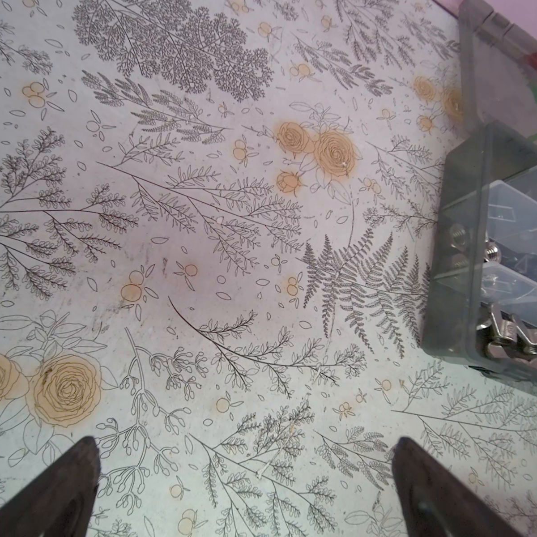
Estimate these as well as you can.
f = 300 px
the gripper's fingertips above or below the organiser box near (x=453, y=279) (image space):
below
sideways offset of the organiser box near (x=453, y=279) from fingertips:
17.1 cm right
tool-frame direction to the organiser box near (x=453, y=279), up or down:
down
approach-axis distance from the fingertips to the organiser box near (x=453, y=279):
15.7 cm
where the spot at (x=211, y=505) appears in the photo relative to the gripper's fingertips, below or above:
below
